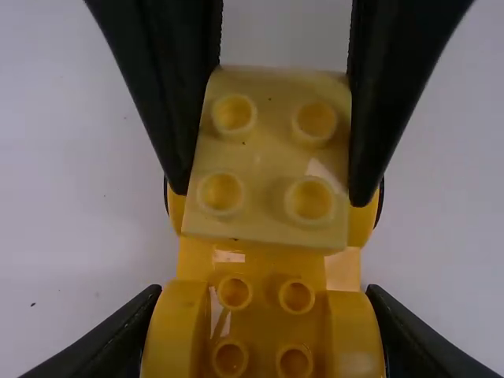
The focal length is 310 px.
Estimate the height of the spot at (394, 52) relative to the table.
68 millimeters
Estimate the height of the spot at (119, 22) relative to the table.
72 millimeters
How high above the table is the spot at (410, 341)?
39 millimeters
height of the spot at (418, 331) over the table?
37 millimeters
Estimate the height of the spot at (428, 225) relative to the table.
0 millimeters
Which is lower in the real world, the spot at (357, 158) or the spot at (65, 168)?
the spot at (65, 168)
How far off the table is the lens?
107 millimeters
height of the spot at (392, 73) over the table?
66 millimeters
